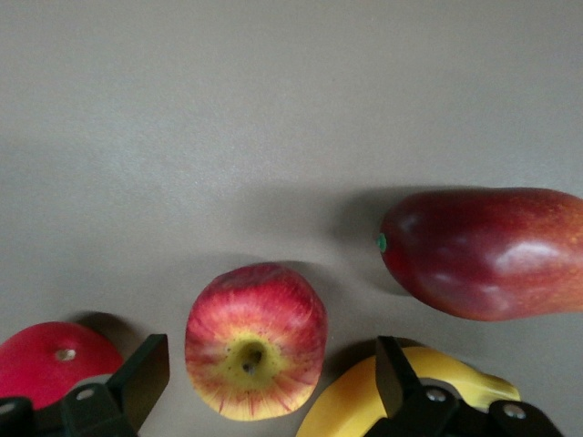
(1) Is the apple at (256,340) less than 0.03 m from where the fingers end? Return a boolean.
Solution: true
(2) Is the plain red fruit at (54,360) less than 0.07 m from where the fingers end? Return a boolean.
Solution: false
